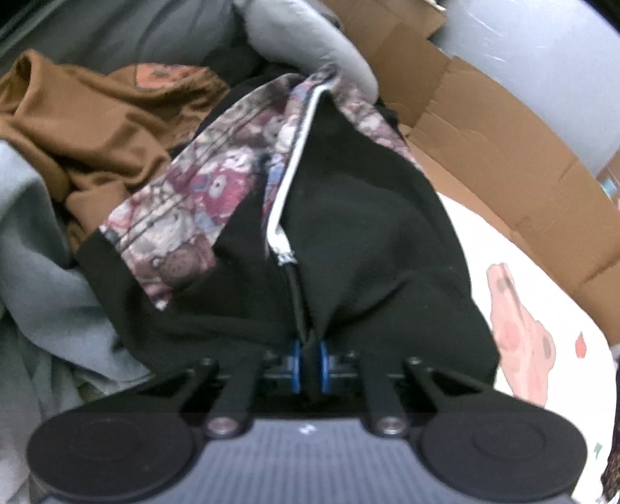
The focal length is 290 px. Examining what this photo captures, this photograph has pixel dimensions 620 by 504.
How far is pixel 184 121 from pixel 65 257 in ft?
0.551

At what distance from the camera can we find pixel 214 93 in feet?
0.773

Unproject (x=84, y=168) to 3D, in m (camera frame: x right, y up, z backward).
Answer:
(-0.161, 0.075, -0.150)

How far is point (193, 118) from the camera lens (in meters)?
0.230

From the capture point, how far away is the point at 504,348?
302 mm

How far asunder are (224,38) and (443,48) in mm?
392

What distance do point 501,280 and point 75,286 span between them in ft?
1.603

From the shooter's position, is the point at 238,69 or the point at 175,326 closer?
the point at 175,326

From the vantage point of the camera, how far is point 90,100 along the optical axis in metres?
0.154

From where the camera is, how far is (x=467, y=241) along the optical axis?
38.0cm

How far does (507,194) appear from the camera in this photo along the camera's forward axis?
0.450 metres

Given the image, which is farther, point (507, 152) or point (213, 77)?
point (507, 152)

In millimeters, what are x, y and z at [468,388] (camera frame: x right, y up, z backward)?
(52, -37, -76)

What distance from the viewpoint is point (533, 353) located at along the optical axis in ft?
1.020

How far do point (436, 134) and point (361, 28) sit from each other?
0.258m

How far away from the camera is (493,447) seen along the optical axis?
0.152 feet

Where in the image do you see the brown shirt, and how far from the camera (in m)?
(89, 113), 0.150 m

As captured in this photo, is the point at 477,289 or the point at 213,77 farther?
the point at 477,289
